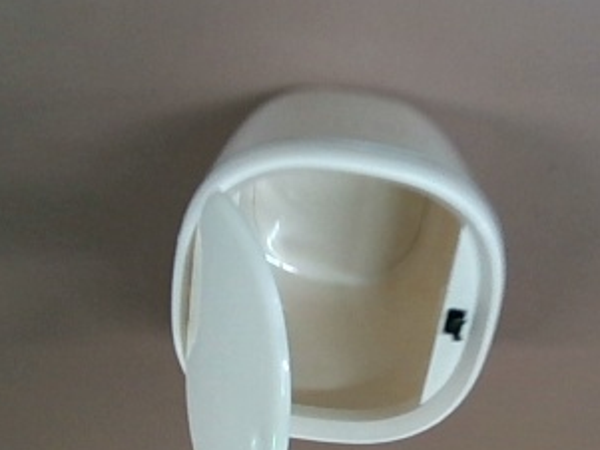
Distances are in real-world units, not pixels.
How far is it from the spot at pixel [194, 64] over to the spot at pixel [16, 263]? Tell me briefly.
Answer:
6.3 inches
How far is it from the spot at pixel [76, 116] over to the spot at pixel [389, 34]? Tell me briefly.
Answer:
6.8 inches
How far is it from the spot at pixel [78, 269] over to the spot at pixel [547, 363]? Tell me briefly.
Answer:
11.4 inches
